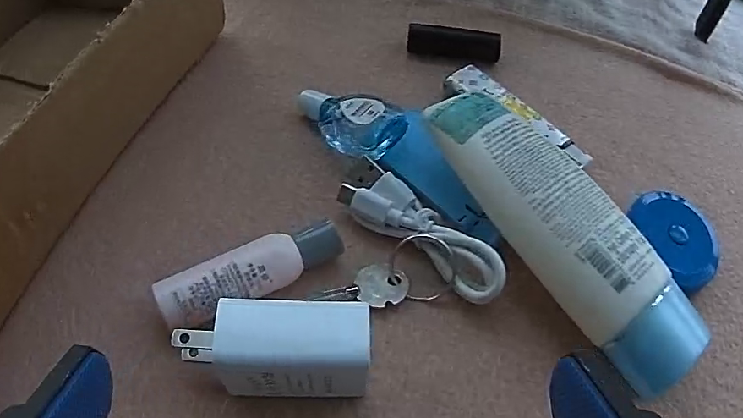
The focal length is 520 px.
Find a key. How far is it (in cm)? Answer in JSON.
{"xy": [379, 286], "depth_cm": 19.2}
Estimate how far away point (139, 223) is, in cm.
21.5
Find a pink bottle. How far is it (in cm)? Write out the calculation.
Location: (263, 267)
Edges: (162, 311), (337, 233)
Size in pixels = √((337 − 162)² + (311 − 233)²) = 192 px
True size ≈ 6.9 cm
Depth = focal length × true size / size in pixels = 520 × 6.9 / 192 = 18.7 cm
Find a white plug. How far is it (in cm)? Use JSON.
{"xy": [267, 347], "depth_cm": 14.6}
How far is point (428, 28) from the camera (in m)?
0.270
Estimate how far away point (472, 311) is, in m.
0.187
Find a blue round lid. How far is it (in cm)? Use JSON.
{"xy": [675, 228], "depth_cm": 18.9}
